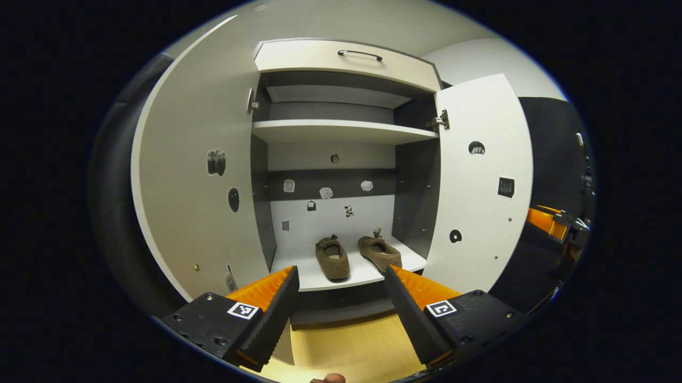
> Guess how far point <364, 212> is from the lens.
Estimated at 68.3cm.
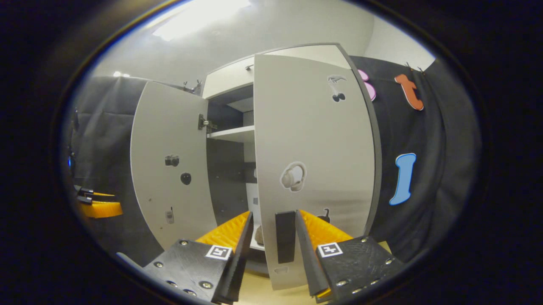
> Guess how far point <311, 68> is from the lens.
Estimated at 22.1cm.
